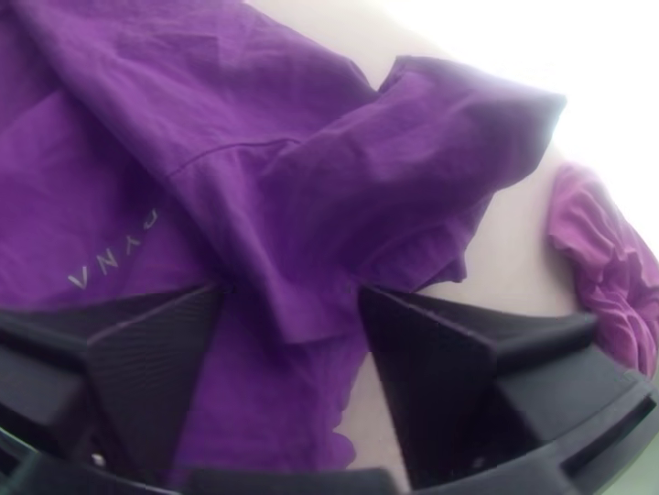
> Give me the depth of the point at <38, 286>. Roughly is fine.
It's about 9 cm away.
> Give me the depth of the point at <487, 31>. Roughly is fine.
It's about 33 cm away.
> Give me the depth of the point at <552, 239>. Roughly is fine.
It's about 20 cm away.
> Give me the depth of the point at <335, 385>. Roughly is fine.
It's about 12 cm away.
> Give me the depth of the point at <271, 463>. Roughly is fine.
It's about 11 cm away.
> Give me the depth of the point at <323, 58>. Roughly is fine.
It's about 16 cm away.
